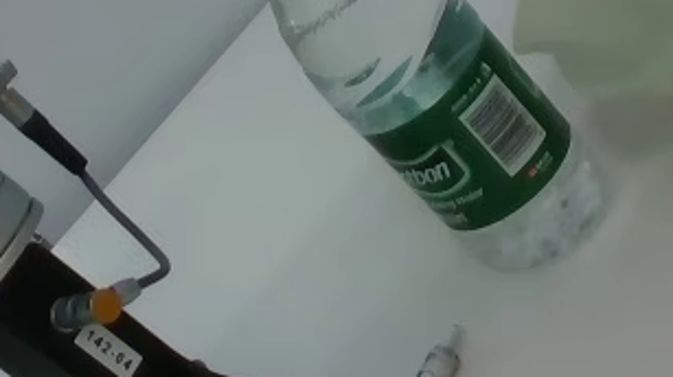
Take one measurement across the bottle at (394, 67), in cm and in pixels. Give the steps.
Physical size ≈ 5.7 cm
Endpoints: (343, 114), (466, 2)
Apparent size = √((466 - 343)² + (114 - 2)²) = 166 px
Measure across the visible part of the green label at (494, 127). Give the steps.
Physical size ≈ 5.5 cm
Endpoints: (419, 194), (537, 90)
Apparent size = √((537 - 419)² + (194 - 90)²) = 157 px
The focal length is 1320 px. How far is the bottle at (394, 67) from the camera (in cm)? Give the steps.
Depth = focal length · physical size / apparent size = 1320 · 5.7 / 166 = 45.3 cm
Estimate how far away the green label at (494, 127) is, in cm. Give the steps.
Depth = focal length · physical size / apparent size = 1320 · 5.5 / 157 = 46.2 cm
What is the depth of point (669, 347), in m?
0.409
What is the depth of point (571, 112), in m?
0.545
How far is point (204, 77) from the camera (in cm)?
91.3
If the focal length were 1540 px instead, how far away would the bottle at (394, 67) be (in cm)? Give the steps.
Depth = focal length · physical size / apparent size = 1540 · 5.7 / 166 = 52.9 cm
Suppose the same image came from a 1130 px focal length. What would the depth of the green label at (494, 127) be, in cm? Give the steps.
Depth = focal length · physical size / apparent size = 1130 · 5.5 / 157 = 39.6 cm
